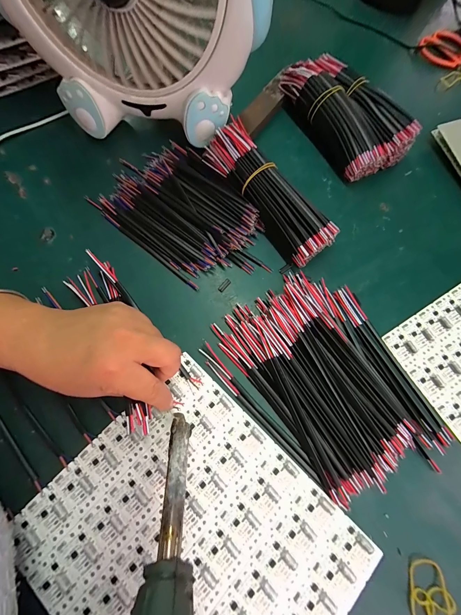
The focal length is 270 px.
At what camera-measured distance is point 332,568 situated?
217mm

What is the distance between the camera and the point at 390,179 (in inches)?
13.45

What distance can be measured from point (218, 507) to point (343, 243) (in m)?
0.30

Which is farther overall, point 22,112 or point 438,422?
point 22,112

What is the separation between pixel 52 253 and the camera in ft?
0.96

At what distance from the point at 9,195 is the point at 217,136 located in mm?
252

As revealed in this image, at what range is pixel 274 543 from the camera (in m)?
0.22

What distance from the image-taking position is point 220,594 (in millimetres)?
208

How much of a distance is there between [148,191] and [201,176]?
6.4 cm

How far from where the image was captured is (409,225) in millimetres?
321

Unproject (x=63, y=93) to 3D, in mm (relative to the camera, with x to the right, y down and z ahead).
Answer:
(-185, -237, 295)

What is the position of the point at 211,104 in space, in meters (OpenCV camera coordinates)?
(-0.021, -0.221, 0.289)

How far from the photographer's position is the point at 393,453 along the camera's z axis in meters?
0.23

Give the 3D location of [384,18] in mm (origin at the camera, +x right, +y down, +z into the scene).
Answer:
(259, -486, 446)

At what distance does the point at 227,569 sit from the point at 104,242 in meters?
0.33

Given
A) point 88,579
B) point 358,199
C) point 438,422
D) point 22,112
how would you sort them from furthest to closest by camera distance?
point 22,112 > point 358,199 > point 438,422 > point 88,579

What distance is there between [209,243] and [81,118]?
21.8 centimetres

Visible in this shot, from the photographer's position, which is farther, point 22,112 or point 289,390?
point 22,112

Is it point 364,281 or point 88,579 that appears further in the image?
point 364,281

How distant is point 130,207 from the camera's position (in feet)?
0.99

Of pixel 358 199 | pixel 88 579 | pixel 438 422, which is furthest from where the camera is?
pixel 358 199

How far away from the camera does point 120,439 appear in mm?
238

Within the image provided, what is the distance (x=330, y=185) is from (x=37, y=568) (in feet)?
1.54
